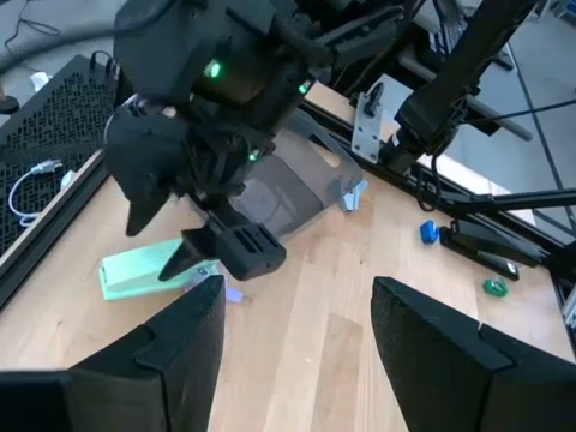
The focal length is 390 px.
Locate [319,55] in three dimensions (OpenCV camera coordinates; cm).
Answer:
(1.8, -9.1, 22.4)

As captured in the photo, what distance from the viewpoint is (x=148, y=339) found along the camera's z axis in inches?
2.63

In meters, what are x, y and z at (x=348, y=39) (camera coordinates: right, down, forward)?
(0.035, -0.103, 0.230)

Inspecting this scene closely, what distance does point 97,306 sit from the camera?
349mm

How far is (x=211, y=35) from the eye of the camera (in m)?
0.187

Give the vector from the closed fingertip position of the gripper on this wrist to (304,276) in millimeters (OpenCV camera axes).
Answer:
(17, 54, 370)

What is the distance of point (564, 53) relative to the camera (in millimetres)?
5287

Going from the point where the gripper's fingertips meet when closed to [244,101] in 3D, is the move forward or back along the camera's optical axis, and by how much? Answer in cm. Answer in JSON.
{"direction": "forward", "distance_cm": 13.4}

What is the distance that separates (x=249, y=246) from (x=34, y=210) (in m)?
0.566

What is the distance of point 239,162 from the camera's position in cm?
27.6

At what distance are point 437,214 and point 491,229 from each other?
3.50 inches

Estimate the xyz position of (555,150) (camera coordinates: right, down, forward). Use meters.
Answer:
(2.333, -0.573, 3.564)

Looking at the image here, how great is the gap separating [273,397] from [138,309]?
0.157 metres

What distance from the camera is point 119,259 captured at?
13.85 inches

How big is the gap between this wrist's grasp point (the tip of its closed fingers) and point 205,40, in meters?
0.137

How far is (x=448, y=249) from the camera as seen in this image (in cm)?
64.1

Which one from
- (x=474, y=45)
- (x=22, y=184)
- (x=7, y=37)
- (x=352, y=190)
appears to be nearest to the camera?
(x=474, y=45)

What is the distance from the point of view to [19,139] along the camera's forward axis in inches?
28.01

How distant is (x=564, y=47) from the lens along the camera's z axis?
531.8cm

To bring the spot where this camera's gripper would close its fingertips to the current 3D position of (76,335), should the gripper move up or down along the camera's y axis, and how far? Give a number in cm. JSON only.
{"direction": "down", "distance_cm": 8.5}

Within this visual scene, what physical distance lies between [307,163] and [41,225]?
34.3cm

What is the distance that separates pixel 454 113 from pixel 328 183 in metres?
0.211

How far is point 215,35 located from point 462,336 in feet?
0.570

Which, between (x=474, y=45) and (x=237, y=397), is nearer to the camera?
(x=237, y=397)

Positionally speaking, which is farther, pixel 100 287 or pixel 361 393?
pixel 361 393

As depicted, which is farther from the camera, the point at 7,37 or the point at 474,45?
the point at 7,37

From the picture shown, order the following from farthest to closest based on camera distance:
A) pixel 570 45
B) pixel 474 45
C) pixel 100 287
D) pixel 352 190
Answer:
1. pixel 570 45
2. pixel 352 190
3. pixel 474 45
4. pixel 100 287
